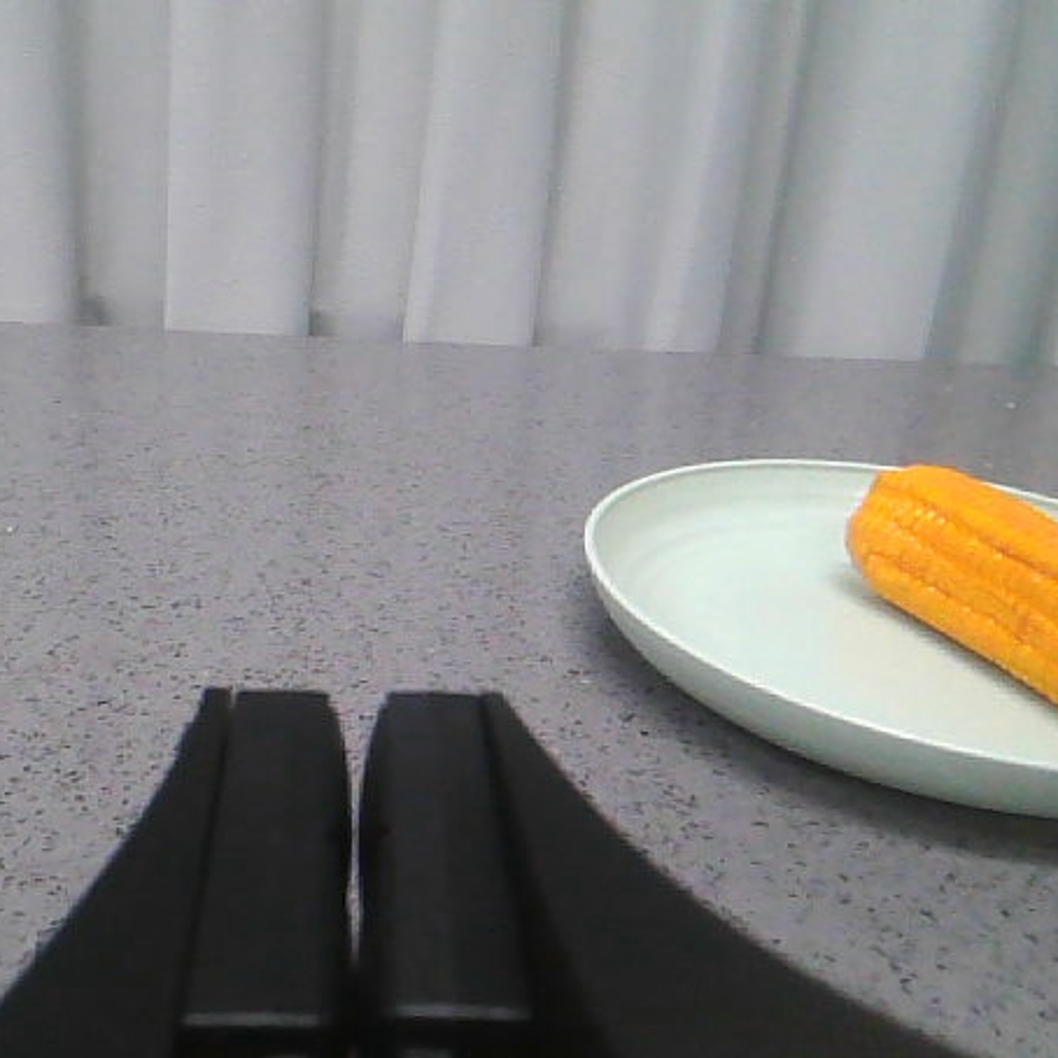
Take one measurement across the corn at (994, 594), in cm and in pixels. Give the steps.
True span: about 4.6 cm
Edge pixels: (964, 644), (1044, 513)
Span in pixels = sqrt((1044 - 964)^2 + (644 - 513)^2) = 153 px
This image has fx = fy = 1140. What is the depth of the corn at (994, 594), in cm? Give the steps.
Depth = focal length * true span / span in pixels = 1140 * 4.6 / 153 = 34.3 cm
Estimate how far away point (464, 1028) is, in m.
0.075
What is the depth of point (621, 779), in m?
0.279
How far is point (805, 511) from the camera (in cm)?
42.0
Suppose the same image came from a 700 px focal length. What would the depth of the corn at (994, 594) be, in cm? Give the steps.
Depth = focal length * true span / span in pixels = 700 * 4.6 / 153 = 21.0 cm
